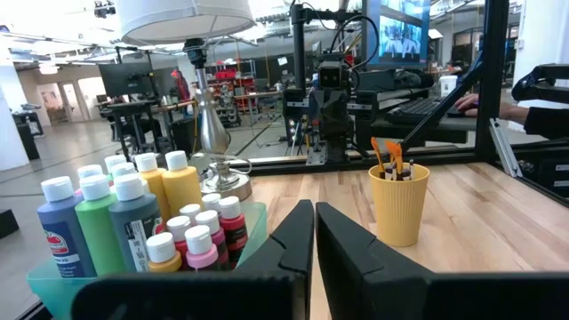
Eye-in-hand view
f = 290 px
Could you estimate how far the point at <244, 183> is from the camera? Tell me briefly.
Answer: Approximately 56.0 centimeters.
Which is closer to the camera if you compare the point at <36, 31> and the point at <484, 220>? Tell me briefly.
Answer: The point at <484, 220> sits closer.
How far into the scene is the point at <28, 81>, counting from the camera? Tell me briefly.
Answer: It's roughly 435.3 centimeters from the lens.
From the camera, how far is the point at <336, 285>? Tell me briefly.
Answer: Estimated at 7.7 centimeters.
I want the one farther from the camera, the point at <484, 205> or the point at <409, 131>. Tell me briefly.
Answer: It would be the point at <409, 131>.
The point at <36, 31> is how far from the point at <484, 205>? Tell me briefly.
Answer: I'd say 559.3 centimeters.
